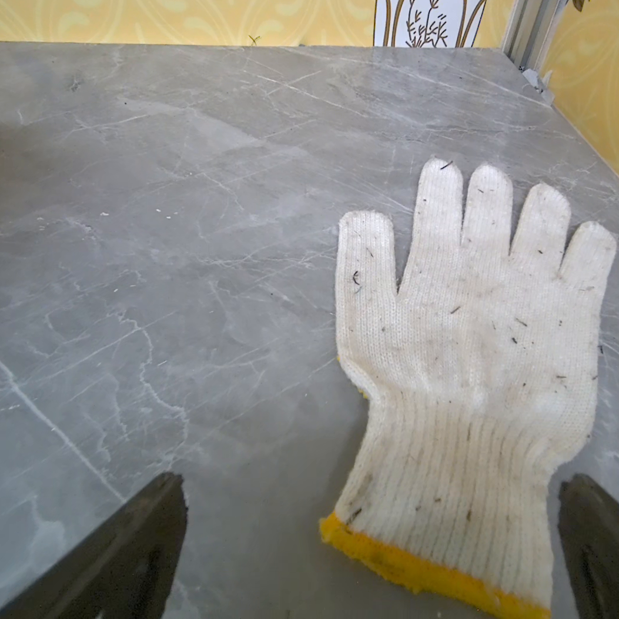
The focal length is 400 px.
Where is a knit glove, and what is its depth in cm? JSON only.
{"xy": [472, 343], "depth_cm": 18.9}
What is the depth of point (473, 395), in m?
0.172
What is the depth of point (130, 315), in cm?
18.9
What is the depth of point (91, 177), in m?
0.247
